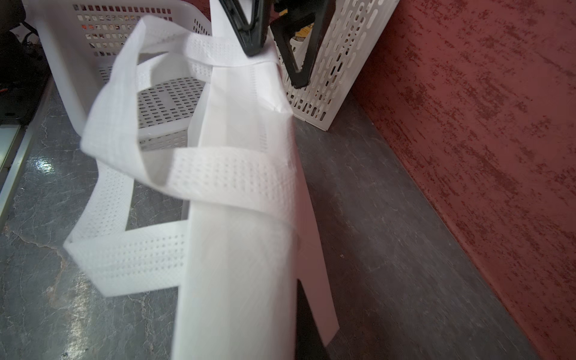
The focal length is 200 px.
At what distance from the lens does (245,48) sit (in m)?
0.139

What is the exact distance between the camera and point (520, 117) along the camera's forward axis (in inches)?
13.76

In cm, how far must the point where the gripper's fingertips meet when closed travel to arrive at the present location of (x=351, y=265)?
27.8

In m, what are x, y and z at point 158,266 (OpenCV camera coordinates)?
(-0.049, 0.033, 0.078)

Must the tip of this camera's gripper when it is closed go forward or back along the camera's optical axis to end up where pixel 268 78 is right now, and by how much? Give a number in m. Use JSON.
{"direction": "forward", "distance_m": 0.038}

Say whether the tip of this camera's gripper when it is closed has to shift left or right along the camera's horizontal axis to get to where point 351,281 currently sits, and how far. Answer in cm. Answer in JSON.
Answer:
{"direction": "right", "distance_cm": 10.6}

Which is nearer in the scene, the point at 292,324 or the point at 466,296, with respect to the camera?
the point at 292,324

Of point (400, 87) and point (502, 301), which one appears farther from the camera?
point (400, 87)

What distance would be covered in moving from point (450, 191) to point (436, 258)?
0.528 ft

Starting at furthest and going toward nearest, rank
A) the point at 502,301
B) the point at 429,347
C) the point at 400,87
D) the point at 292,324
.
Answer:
the point at 400,87, the point at 502,301, the point at 429,347, the point at 292,324

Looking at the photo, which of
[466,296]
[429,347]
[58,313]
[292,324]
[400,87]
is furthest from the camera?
[400,87]

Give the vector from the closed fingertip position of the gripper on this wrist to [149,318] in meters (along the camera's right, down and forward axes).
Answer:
(-0.156, 0.103, 0.138)

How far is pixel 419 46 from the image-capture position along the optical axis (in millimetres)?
487

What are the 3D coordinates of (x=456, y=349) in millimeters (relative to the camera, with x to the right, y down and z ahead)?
(262, 246, 307)

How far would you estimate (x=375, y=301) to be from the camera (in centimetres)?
31.4

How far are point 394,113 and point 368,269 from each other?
418 millimetres

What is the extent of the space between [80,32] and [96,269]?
512 millimetres

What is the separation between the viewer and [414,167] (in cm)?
53.0

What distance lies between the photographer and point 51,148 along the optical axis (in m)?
0.306

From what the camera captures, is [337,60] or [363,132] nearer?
[337,60]

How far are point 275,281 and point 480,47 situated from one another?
56.2 centimetres

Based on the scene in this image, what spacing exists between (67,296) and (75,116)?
188 mm

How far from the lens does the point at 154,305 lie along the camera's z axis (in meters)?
0.240

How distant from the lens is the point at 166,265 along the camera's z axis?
0.254 ft

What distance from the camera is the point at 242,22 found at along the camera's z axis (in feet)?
0.446

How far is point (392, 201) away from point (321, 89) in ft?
0.908

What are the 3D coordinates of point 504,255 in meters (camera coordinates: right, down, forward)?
(0.425, 0.142, 0.388)
